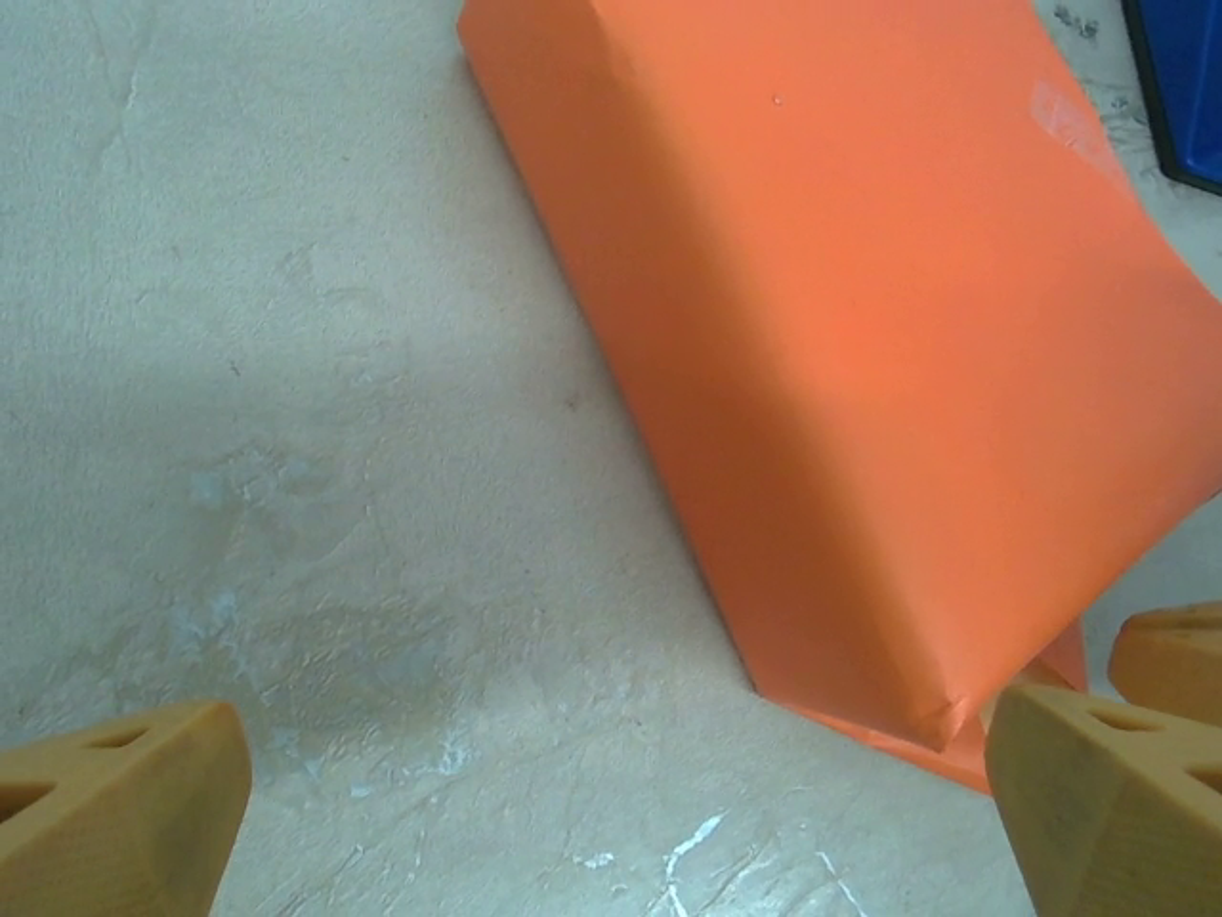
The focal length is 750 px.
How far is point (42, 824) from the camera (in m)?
0.064
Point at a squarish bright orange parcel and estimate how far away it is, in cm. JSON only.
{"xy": [913, 352], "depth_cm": 16.5}
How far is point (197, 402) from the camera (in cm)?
17.6
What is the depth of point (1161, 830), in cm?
6.6
